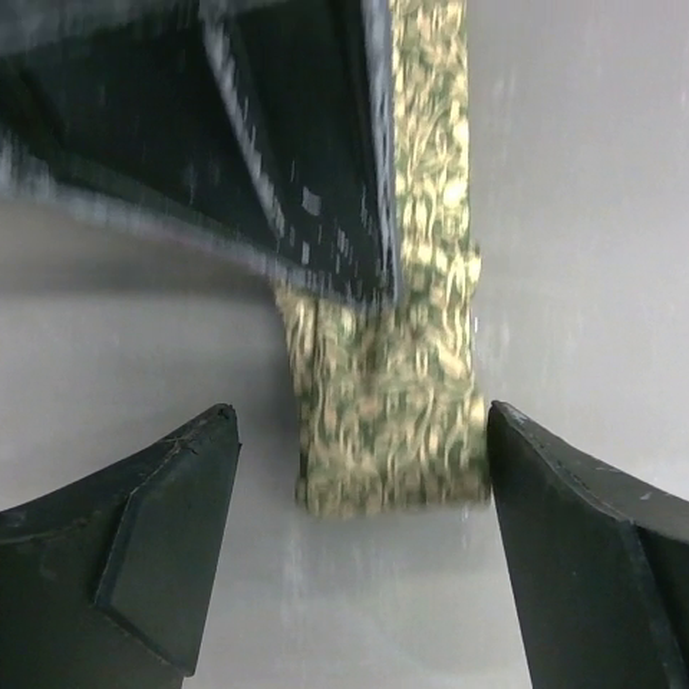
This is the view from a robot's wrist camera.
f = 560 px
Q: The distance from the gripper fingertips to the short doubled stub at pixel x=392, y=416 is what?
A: ~1.7 cm
